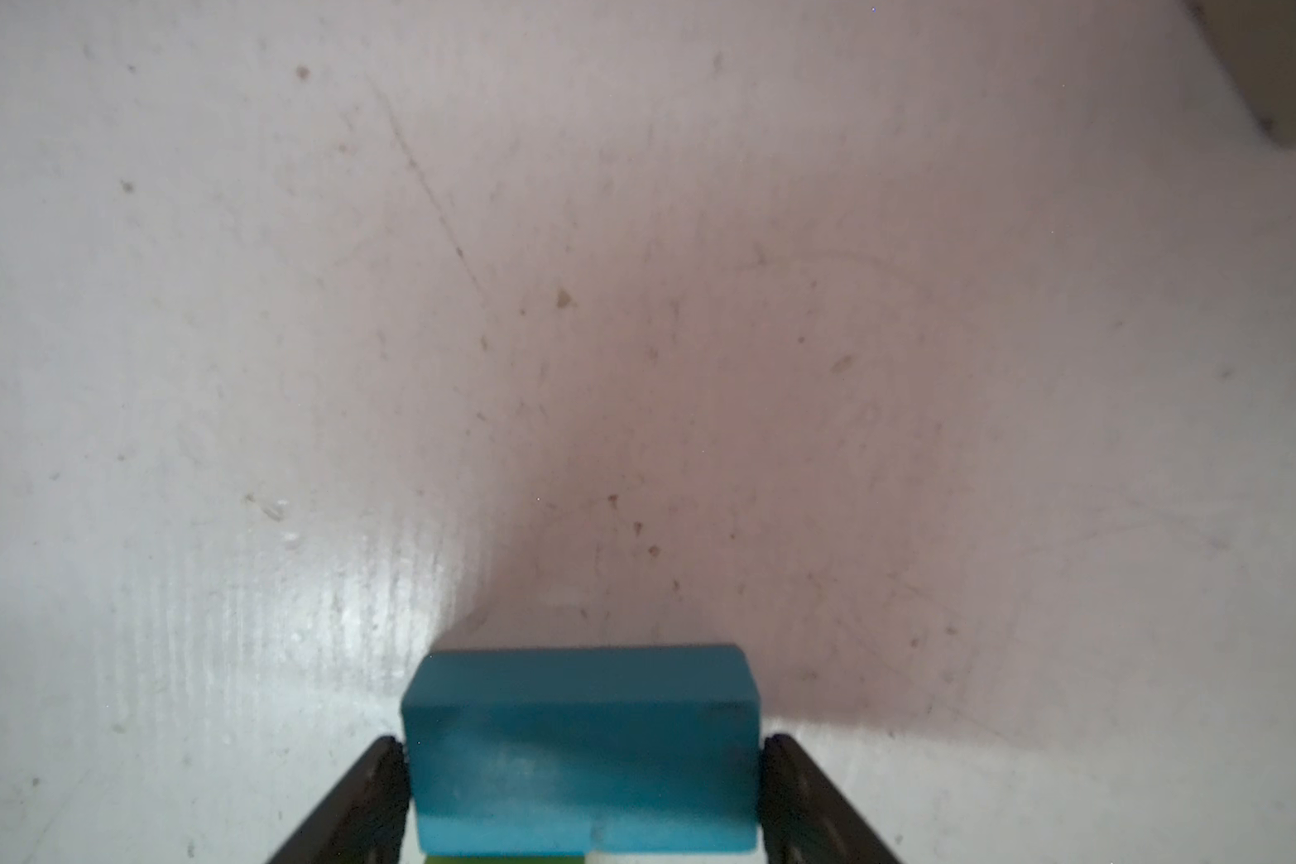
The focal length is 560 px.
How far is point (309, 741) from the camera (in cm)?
11.2
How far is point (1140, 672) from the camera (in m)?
0.101
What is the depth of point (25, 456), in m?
0.098
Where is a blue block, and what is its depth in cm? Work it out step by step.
Location: (568, 751)
Opposite edges: (408, 754), (759, 748)
Size in the image = sqrt((759 - 408)^2 + (754 - 748)^2) = 351 px
Real size: about 5.8 cm
Depth = focal length * real size / size in the image = 560 * 5.8 / 351 = 9.3 cm
